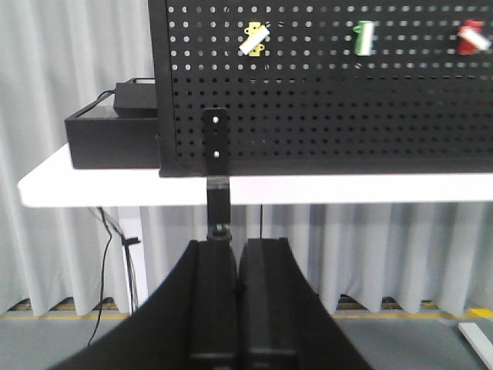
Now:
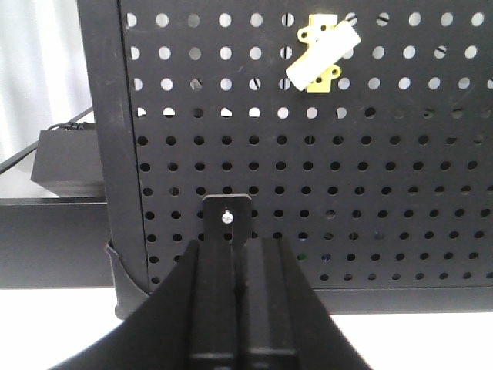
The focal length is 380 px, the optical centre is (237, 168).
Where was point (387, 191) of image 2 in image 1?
[291, 106]
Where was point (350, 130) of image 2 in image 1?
[271, 75]
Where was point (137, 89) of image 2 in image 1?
[173, 55]
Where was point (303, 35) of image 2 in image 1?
[247, 31]
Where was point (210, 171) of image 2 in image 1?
[207, 96]
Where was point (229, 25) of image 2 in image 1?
[215, 26]
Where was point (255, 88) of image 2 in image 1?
[227, 55]
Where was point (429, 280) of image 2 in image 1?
[317, 155]
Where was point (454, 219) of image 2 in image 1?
[325, 121]
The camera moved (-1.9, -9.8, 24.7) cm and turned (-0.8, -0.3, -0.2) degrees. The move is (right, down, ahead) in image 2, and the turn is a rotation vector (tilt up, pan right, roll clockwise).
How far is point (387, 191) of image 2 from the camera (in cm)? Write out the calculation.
Same point in image 1: (291, 106)
Lens distortion: small
Corrected for the turn = (291, 106) rotated by (0.8, 0.3, 0.2) degrees = (293, 101)
Parallax in x = 293 - 387 = -94 px
Pixels from centre = 293 - 237 = 56 px
Depth = (focal length · move right - pixels from centre · move ahead) / parallax = (380 · (-1.9) - 56 · 24.7) / (-94) = (-722 - 1383.2) / (-94) = -2105.2 / (-94) = 22.4 cm
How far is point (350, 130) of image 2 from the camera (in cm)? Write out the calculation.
Same point in image 1: (271, 75)
Lens distortion: small
Corrected for the turn = (271, 75) rotated by (0.8, 0.3, 0.2) degrees = (273, 69)
Parallax in x = 273 - 350 = -77 px
Pixels from centre = 273 - 237 = 36 px
Depth = (focal length · move right - pixels from centre · move ahead) / parallax = (380 · (-1.9) - 36 · 24.7) / (-77) = (-722 - 889.2) / (-77) = -1611.2 / (-77) = 20.9 cm
